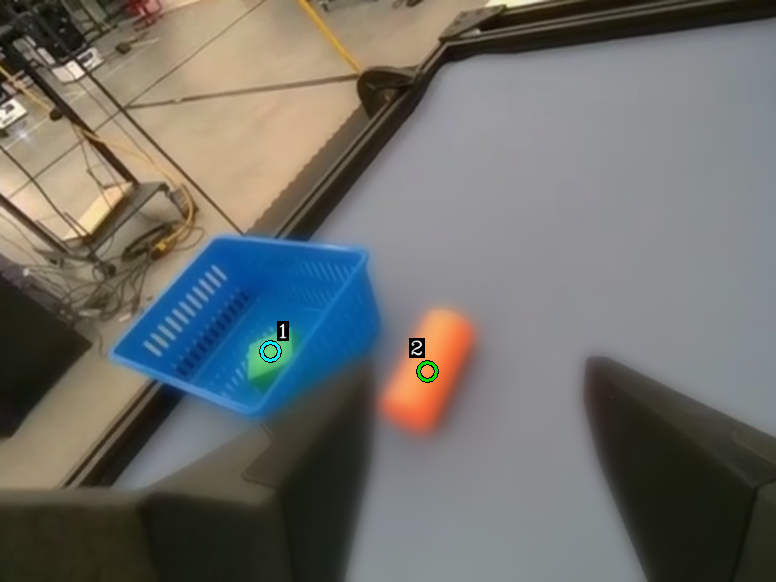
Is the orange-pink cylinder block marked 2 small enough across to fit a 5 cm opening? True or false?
true
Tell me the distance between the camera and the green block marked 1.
roughly 31.9 cm
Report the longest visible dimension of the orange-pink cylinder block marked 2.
roughly 6.7 cm
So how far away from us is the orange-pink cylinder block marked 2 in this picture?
roughly 27.2 cm
